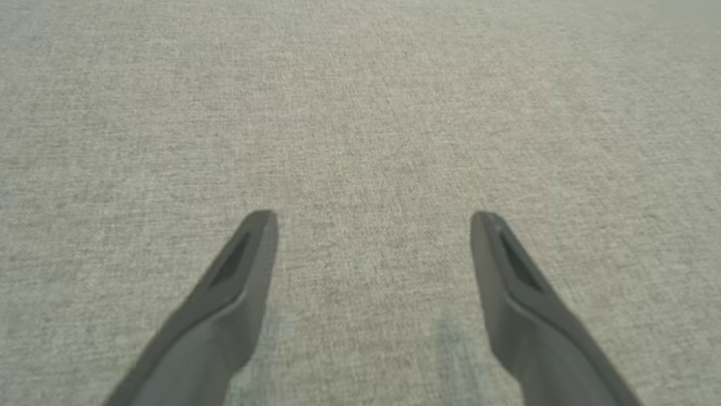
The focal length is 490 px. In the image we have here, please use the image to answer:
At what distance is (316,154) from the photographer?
0.541ft

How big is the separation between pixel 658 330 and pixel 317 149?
115 mm

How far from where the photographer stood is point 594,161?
0.18m

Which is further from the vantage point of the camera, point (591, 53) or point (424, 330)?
point (591, 53)

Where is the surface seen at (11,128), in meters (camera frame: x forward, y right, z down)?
(0.159, -0.117, -0.025)

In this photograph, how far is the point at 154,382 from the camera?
65 millimetres

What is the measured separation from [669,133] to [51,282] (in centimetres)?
22.6

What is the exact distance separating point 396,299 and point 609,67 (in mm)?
182

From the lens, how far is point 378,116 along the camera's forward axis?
0.18 meters

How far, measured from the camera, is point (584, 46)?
0.831 feet

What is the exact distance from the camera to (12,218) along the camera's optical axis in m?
0.13

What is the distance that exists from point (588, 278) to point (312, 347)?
82mm

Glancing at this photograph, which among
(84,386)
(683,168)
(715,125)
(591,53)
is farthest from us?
(591,53)

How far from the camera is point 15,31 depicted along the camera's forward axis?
20.7 cm

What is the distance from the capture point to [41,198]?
0.457 feet

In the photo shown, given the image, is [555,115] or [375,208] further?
[555,115]

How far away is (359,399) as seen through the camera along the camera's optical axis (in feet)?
0.36

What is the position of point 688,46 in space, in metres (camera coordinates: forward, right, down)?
(0.274, 0.188, -0.090)

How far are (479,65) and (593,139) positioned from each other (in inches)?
2.47

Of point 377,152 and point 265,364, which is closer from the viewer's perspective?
point 265,364

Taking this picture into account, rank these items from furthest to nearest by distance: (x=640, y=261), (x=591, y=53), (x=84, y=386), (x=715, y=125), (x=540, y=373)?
(x=591, y=53), (x=715, y=125), (x=640, y=261), (x=84, y=386), (x=540, y=373)

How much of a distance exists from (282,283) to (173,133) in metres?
0.07

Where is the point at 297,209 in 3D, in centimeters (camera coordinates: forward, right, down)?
(14.7, -1.9, 0.2)
